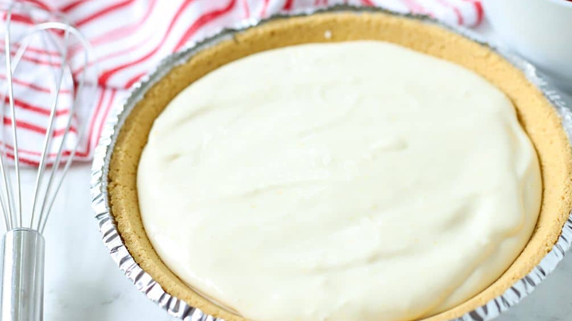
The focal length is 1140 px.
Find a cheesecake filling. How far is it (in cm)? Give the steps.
Position in the image: (339, 185)
Opposite edges: (137, 188), (539, 182)
Span in the image = sqrt((539 - 137)**2 + (188 - 182)**2) = 402 px
Physical span ~ 18.7 cm
Depth = focal length * physical span / span in the image = 1140 * 18.7 / 402 = 53.0 cm
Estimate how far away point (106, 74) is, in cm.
63.2
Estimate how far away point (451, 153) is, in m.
0.544
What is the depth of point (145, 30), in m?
0.661
